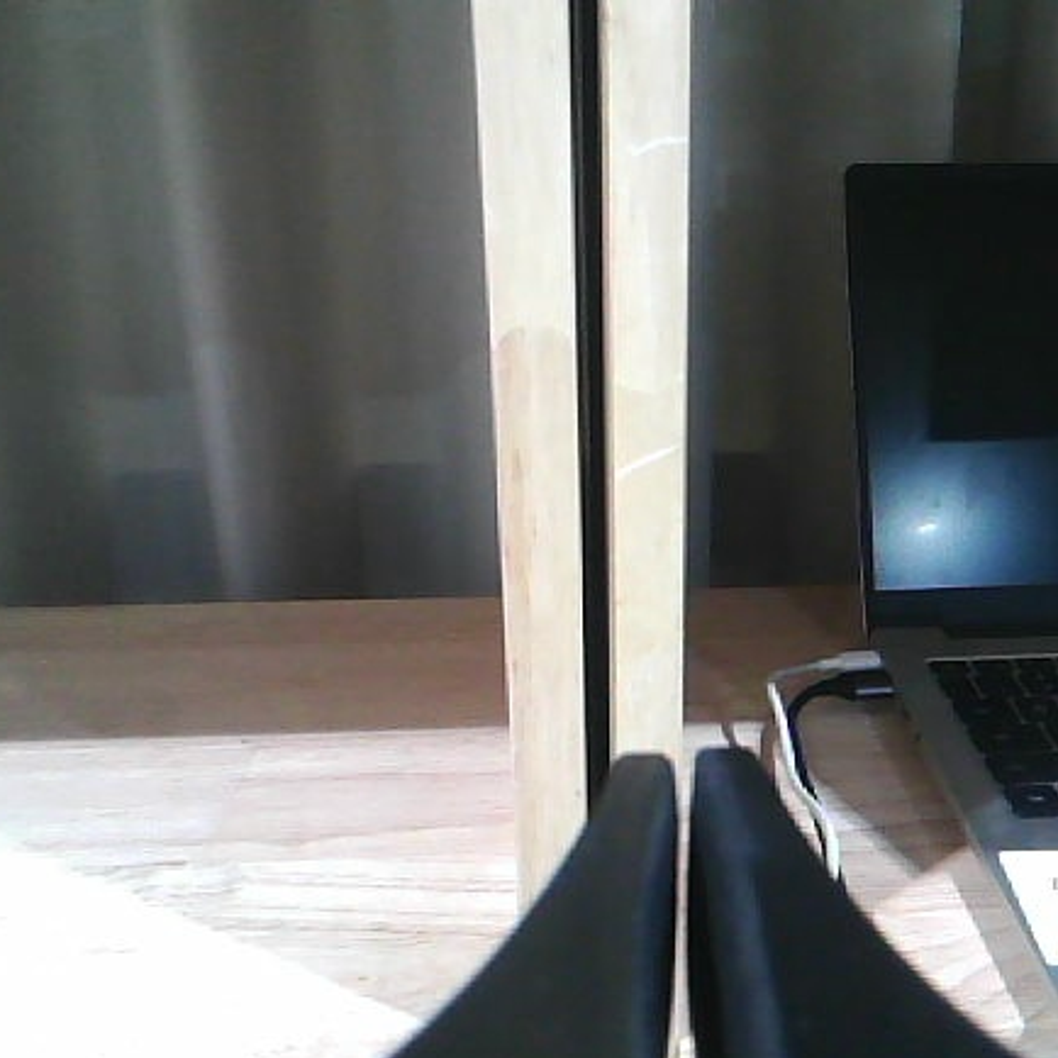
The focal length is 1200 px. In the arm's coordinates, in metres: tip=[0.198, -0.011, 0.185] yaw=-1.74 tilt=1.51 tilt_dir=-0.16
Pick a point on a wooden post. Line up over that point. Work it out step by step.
Wooden post: pixel (647, 366)
Where the gripper would land: (680, 831)
Offset right in the picture ≈ -0.004 m
Offset up in the picture ≈ 0.156 m
Picture right, in the arm's axes = (cos(yaw), sin(yaw)) = (cos(-1.74), sin(-1.74)) = (-0.168, -0.986)
Picture up, in the arm's axes = (-sin(yaw), cos(yaw)) = (0.986, -0.168)
Move = offset right · picture right + offset up · picture up = -0.004 · (-0.168, -0.986) + 0.156 · (0.986, -0.168) = (0.154, -0.022) m
New position = tip + move = (0.198, -0.011) + (0.154, -0.022) = (0.352, -0.033) m
Length of the move = √(0.154² + (-0.022)²) = 0.156 m
Already lined up (within 0.02 m)? 0.156 ≥ 0.02, so no
